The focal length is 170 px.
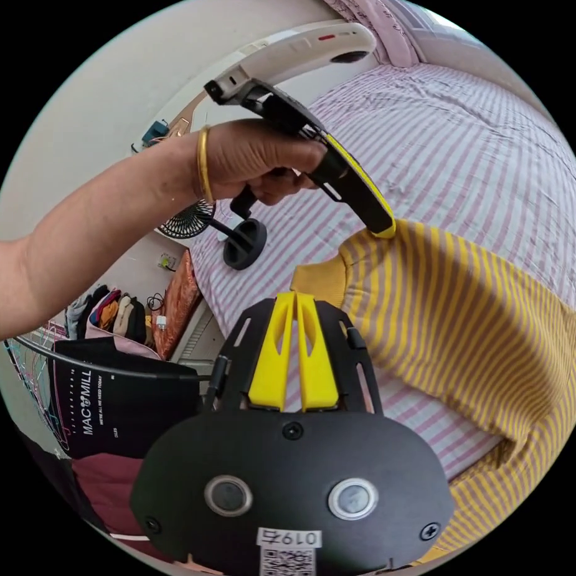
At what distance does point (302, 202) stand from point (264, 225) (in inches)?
4.41

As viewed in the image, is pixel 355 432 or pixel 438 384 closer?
pixel 355 432

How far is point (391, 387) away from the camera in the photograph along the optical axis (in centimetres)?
18.8

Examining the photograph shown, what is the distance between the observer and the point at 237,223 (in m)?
0.485

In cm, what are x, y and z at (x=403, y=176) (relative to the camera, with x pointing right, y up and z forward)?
(21.7, 21.5, 25.0)

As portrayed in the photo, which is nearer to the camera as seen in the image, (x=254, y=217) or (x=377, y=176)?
(x=377, y=176)

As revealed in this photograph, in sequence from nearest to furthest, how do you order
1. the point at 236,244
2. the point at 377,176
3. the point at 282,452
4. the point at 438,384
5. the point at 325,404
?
the point at 282,452 < the point at 325,404 < the point at 438,384 < the point at 377,176 < the point at 236,244

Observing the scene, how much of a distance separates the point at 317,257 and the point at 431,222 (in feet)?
0.685

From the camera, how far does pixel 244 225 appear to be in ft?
1.517

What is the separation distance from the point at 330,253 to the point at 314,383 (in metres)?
0.267

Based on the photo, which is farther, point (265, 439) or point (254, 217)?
point (254, 217)

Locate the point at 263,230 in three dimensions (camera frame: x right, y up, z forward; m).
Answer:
(-0.061, 0.140, 0.414)

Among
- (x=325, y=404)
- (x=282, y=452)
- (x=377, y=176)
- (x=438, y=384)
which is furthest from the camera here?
(x=377, y=176)

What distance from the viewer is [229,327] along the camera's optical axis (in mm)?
398

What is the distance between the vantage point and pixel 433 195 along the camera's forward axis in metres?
0.210

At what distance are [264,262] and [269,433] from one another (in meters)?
0.370

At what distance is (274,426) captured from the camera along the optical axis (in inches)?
1.72

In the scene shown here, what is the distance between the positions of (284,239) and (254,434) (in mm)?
370

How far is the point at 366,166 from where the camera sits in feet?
0.995

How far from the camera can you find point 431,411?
144 millimetres

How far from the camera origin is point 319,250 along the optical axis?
12.55 inches

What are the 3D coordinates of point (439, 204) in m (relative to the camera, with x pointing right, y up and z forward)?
(0.248, 0.141, 0.203)

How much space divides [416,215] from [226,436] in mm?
337
